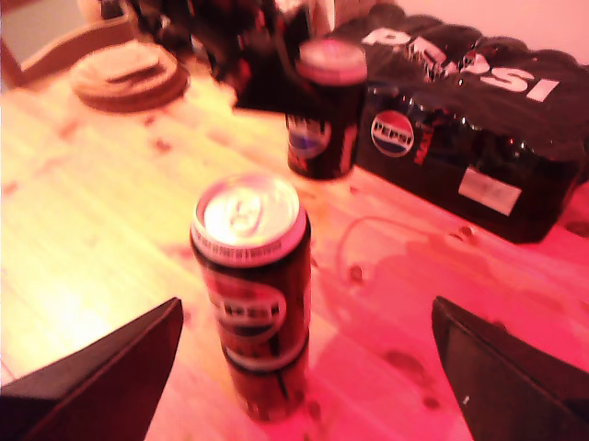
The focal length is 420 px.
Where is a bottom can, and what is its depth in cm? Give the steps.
Location: (271, 394)
Edges: (234, 386), (306, 374)
Span in pixels = √((306 − 234)² + (386 − 374)²) = 73 px
True span ≈ 5.5 cm
Distance from the camera = focal length × true span ÷ span in pixels = 420 × 5.5 ÷ 73 = 31.6 cm
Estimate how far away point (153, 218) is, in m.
0.526
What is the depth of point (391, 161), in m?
0.541
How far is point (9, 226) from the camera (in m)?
0.518
